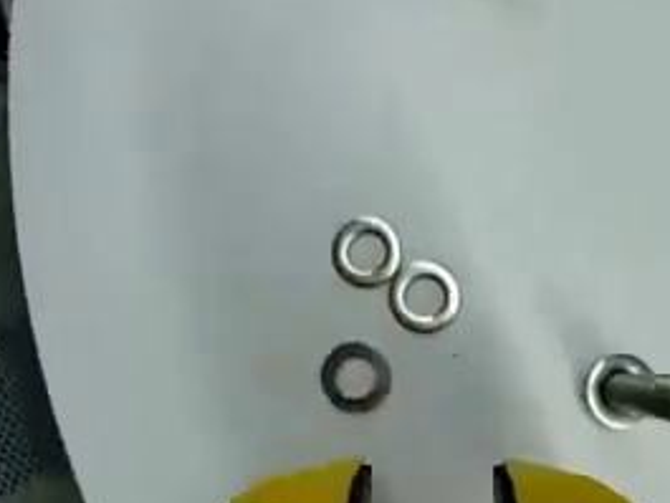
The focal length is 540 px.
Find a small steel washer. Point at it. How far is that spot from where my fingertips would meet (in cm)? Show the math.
Where the fingertips would meet: pixel (451, 449), depth ≈ 12.8 cm
Small steel washer: pixel (426, 322), depth ≈ 14.2 cm
Ahead = object depth − fingertip depth = 14.2 − 12.8 = 1.4 cm
Right of the fingertips ≈ -0.6 cm
Down from the fingertips ≈ -3.1 cm
Distance = √(ahead² + right² + down²) = √(1.4² + (-0.6)² + (-3.1)²) = 3.5 cm
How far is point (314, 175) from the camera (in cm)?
15.7
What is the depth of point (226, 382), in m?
0.14
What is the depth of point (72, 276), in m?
0.16
